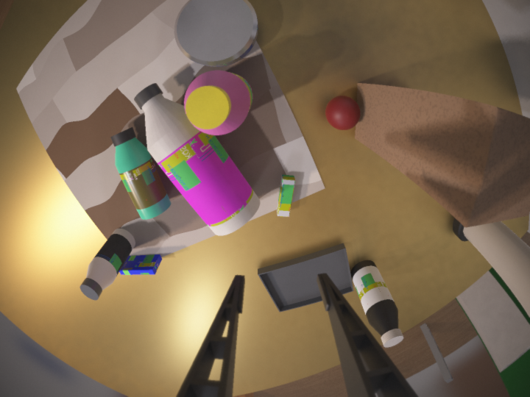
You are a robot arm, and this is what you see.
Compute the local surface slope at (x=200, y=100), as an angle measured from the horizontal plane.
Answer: About 0°.
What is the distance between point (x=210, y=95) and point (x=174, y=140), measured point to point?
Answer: About 8.3 cm.
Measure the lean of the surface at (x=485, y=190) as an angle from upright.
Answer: About 90°.
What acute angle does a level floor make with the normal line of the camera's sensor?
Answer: About 62°.
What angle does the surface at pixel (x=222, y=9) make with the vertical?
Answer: About 90°.
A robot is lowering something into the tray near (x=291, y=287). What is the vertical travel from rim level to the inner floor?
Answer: About 1.1 cm.
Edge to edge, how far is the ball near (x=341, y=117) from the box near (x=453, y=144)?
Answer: About 0.5 cm.
